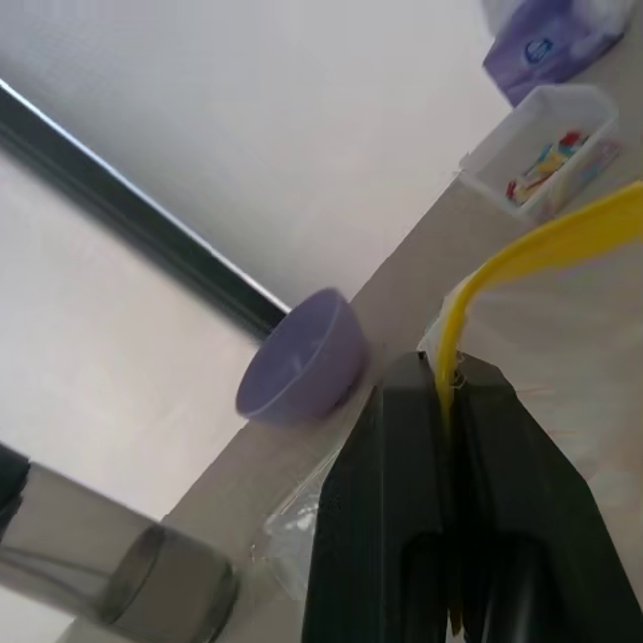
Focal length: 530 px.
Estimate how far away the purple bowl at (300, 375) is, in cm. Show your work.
Physical size ≈ 12.7 cm
Edge pixels: (262, 423), (354, 311)
Size in pixels = sqrt((354 - 262)^2 + (423 - 311)^2) = 145 px
Depth = focal length * physical size / size in pixels = 530 * 12.7 / 145 = 46.4 cm
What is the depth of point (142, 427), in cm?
80.5
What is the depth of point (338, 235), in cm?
82.4
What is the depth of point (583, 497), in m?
0.062
